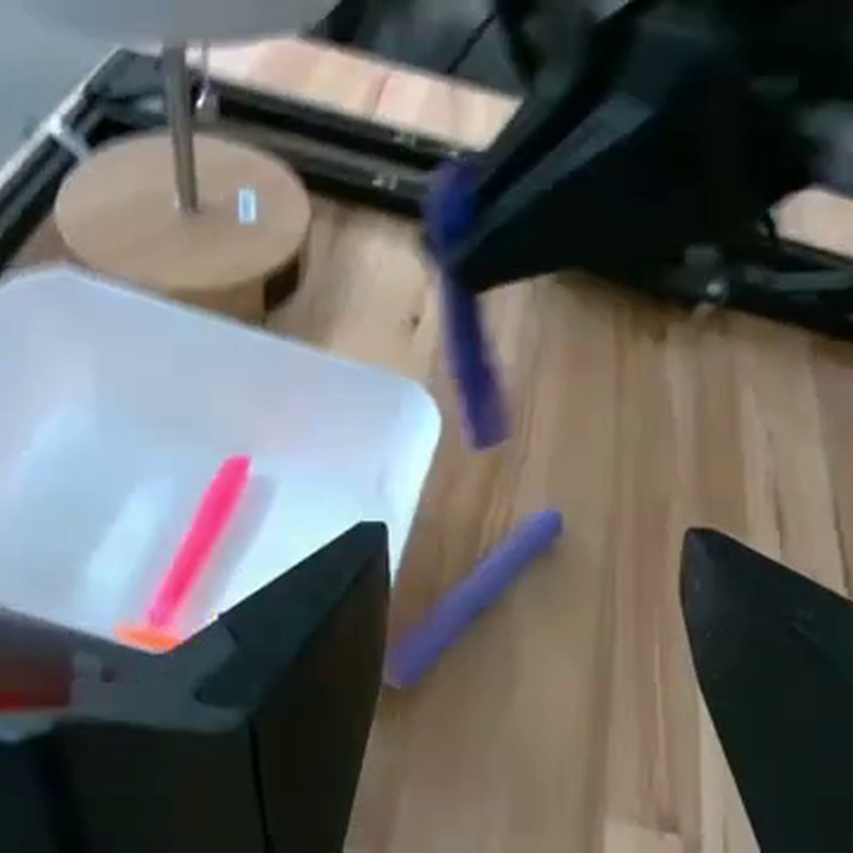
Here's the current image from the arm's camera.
(1) Taking error as where the robot ended minus where it should be, in image x increasing rightward: if it should be at the purple marker at (415, 652) but ended at the pink highlighter at (169, 600), is the error positive or negative?
Solution: Negative
(2) If something is placed just right of the pink highlighter at (169, 600) in the picture, is it on the side of the pink highlighter at (169, 600) that faces the purple marker at (415, 652)?
Solution: Yes
